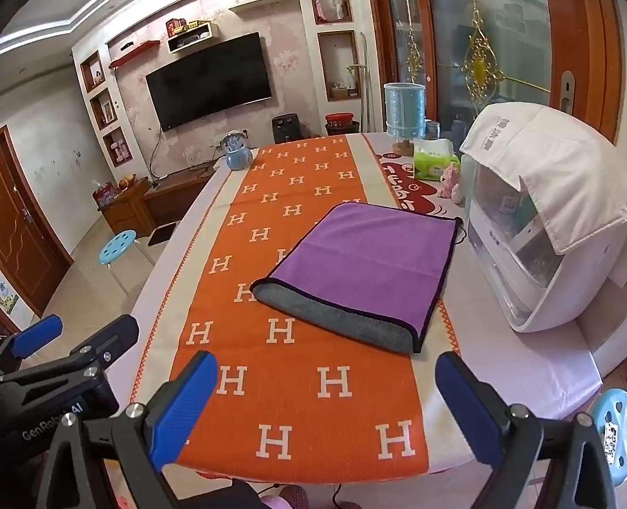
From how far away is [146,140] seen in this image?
7.182 ft

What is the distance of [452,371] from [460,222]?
535 mm

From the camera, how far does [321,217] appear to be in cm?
62.7

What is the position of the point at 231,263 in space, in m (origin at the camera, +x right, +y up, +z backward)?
(-0.175, -0.017, -0.558)

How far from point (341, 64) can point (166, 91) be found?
154.5 cm

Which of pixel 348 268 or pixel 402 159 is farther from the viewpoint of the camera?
pixel 402 159

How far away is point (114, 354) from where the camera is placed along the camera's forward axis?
4.21 inches

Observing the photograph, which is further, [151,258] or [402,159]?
[151,258]

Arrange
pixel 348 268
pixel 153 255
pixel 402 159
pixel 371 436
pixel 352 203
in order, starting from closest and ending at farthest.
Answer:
pixel 371 436 → pixel 348 268 → pixel 352 203 → pixel 402 159 → pixel 153 255

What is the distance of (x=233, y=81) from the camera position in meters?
1.889

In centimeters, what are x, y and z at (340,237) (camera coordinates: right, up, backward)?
(5.5, 3.5, -55.0)

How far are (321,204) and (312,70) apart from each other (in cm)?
181.2

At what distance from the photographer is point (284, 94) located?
204.0cm

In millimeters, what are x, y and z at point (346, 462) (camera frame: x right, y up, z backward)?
(36, -239, -245)

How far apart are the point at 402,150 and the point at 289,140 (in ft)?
4.612

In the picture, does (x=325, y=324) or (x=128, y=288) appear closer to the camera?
(x=325, y=324)

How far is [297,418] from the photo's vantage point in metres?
0.298

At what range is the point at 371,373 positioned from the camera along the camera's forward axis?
1.085 feet

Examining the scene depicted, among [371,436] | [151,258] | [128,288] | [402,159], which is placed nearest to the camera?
[371,436]

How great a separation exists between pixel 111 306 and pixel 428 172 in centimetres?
224.2

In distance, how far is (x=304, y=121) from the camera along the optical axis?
7.193 ft

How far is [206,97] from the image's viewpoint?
1.958 metres

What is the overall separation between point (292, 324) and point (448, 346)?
0.785 feet
